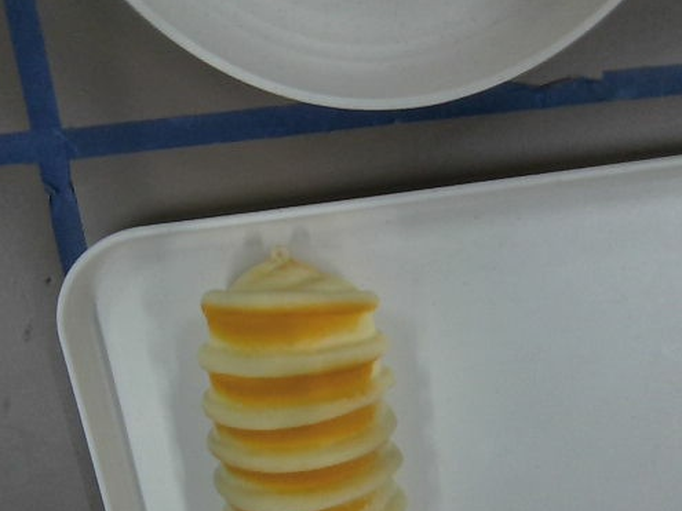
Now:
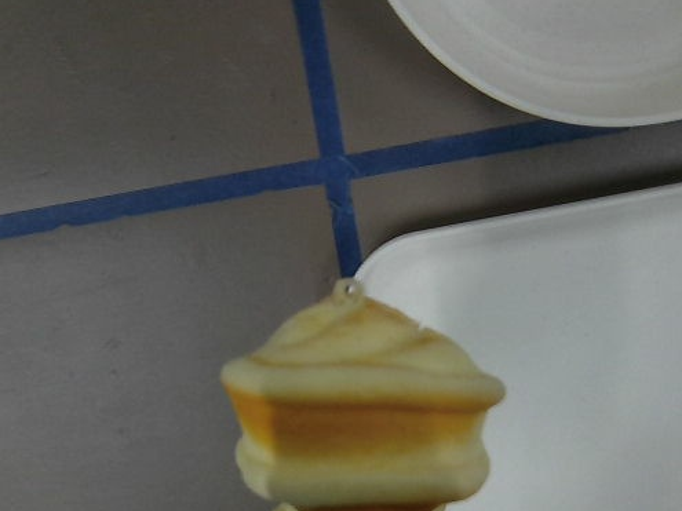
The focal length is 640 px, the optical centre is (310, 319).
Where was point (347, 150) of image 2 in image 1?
[64, 124]
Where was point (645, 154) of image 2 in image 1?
[414, 154]
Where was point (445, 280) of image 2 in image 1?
[189, 287]
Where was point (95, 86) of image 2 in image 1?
out of view
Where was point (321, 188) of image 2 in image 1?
[34, 167]
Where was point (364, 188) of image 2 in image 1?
[87, 170]
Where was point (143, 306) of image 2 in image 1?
out of view
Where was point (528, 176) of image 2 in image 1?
[282, 171]
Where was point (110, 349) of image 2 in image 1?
out of view
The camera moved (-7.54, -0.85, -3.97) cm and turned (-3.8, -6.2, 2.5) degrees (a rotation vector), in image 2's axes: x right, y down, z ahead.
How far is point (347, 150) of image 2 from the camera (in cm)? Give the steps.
Match in image 1: (64, 124)
Lens distortion: small
Without the rotation = (64, 124) rotated by (3.8, 6.2, -2.5) degrees = (127, 94)
Parallax in x = 127 - 347 = -220 px
Pixels from centre = 127 - 310 = -183 px
Depth = (focal length * move right - pixels from centre * move ahead) / parallax = (640 * (-7.54) - (-183) * (-3.97)) / (-220) = (-4825.6 - 726.51) / (-220) = -5552.11 / (-220) = 25.2 cm
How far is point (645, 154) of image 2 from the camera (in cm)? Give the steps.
Match in image 1: (414, 154)
Lens distortion: small
Without the rotation = (414, 154) rotated by (3.8, 6.2, -2.5) degrees = (481, 97)
Parallax in x = 481 - 645 = -164 px
Pixels from centre = 481 - 310 = 171 px
Depth = (focal length * move right - pixels from centre * move ahead) / parallax = (640 * (-7.54) - 171 * (-3.97)) / (-164) = (-4825.6 - (-678.87)) / (-164) = -4146.73 / (-164) = 25.3 cm
